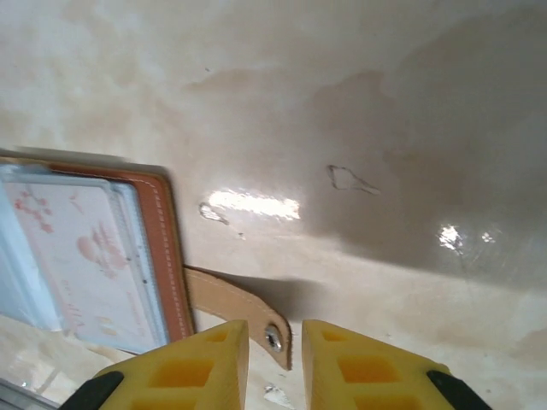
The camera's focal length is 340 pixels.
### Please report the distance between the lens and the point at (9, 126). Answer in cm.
14.3 cm

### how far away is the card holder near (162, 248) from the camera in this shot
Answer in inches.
5.3 in

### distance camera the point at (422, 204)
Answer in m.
0.096 m

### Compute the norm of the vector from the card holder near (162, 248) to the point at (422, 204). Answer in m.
0.097 m

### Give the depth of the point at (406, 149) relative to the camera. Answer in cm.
9.1 cm

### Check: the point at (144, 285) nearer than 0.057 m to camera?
no

